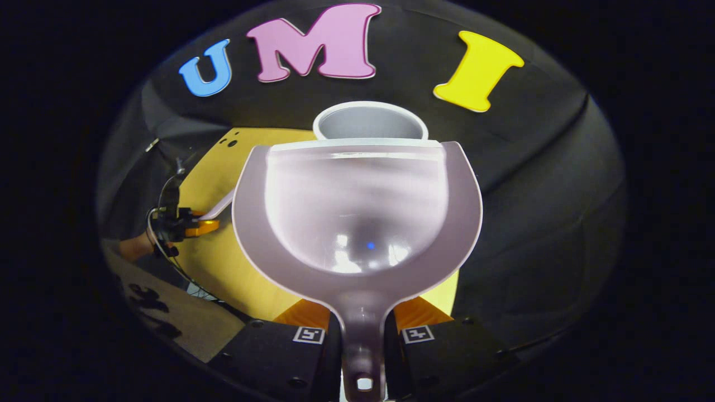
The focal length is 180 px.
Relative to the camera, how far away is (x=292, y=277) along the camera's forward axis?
109 mm

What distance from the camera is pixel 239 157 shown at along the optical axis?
0.573 meters

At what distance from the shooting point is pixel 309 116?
0.560 meters

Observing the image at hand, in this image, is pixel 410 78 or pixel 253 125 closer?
pixel 410 78

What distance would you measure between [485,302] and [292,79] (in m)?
1.053

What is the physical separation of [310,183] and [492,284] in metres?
0.702

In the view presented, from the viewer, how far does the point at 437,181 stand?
0.517 ft

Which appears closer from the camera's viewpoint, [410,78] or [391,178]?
[391,178]

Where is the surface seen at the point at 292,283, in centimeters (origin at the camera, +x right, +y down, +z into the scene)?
(-4.3, 5.8, 10.2)

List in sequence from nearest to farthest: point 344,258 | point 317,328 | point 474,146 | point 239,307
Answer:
point 317,328 → point 344,258 → point 239,307 → point 474,146

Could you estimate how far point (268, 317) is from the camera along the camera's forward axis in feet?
0.991

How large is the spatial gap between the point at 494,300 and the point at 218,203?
951 mm

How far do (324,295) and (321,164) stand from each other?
127mm

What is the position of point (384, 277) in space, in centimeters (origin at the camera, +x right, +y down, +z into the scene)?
(2.0, 6.3, 12.8)

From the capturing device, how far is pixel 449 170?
15.5 cm

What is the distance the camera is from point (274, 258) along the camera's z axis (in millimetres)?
117

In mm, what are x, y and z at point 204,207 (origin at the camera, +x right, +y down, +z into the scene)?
(-534, 10, 448)

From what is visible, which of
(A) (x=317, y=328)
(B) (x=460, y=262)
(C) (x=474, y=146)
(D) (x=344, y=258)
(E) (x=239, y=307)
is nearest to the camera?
(A) (x=317, y=328)

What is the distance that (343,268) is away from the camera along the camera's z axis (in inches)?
5.50

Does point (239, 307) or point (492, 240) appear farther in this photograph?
point (492, 240)

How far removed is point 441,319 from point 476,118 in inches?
21.53

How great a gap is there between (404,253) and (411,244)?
11mm

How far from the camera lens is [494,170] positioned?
0.555 m
